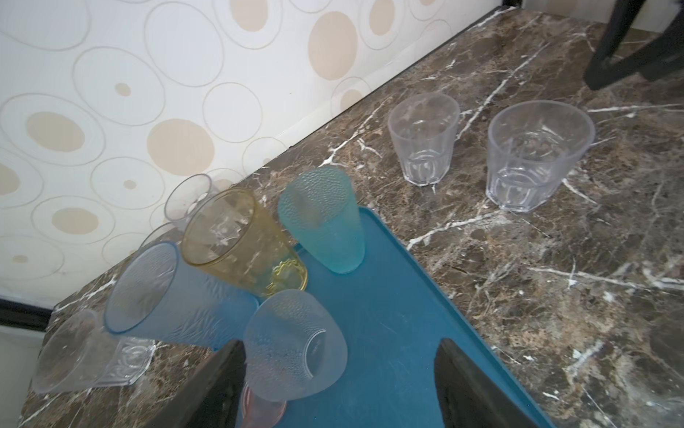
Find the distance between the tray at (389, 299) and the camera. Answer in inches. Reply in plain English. The range from the camera to the tray at (389, 299) is 11.2 in.
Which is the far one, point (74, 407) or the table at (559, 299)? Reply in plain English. For point (74, 407) versus the table at (559, 299), the deeper object is point (74, 407).
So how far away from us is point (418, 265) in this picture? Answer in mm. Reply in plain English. The range from the camera to point (418, 265) is 287 mm.
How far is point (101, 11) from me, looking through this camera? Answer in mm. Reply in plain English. From the viewpoint of this photo, point (101, 11) is 314 mm away.
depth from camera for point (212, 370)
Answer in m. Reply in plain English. From the viewpoint of this photo, point (212, 370) is 0.076 m away.
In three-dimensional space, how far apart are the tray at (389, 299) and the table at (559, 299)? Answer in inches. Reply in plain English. distance from the tray at (389, 299) to the table at (559, 299) is roughly 6.4 in
